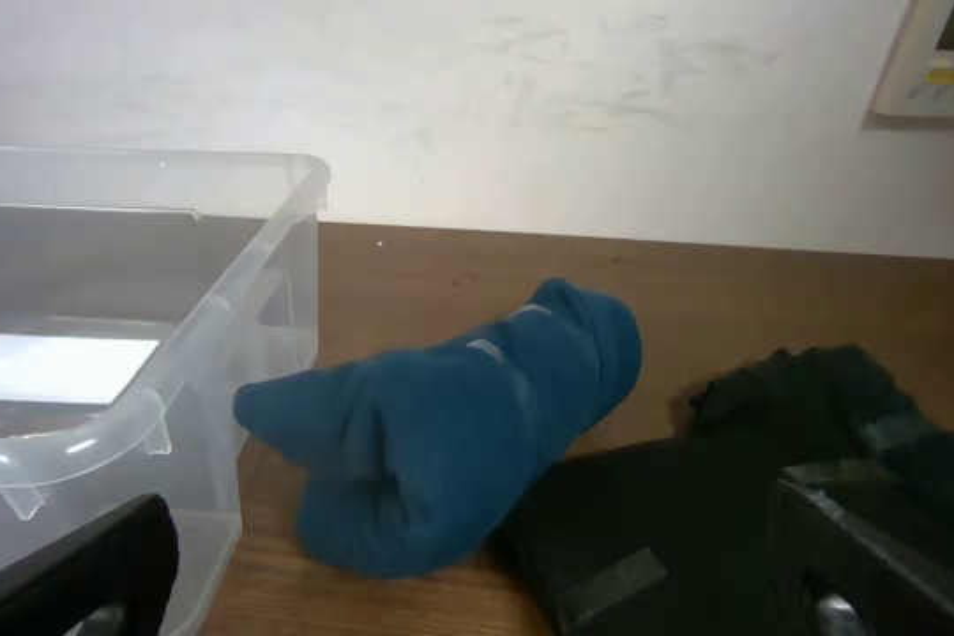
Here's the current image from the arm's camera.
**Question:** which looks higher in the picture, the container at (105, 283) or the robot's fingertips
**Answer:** The container at (105, 283) is higher in the picture.

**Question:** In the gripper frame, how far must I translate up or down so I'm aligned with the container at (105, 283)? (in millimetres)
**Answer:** Go 86 millimeters down.

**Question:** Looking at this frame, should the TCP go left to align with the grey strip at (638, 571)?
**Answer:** no

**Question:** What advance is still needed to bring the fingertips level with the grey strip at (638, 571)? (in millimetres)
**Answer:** The grey strip at (638, 571) is 85 millimeters ahead.

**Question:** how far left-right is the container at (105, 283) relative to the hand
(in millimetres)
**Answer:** It comes to 263 millimeters left.

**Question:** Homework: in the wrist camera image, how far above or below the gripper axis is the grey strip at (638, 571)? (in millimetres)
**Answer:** Just 106 millimeters down.

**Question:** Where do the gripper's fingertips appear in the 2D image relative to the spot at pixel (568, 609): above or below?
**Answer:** The gripper's fingertips appear above the spot at pixel (568, 609) in the 2D image.

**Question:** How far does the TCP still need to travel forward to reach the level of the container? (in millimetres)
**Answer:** The container is 331 millimeters ahead.

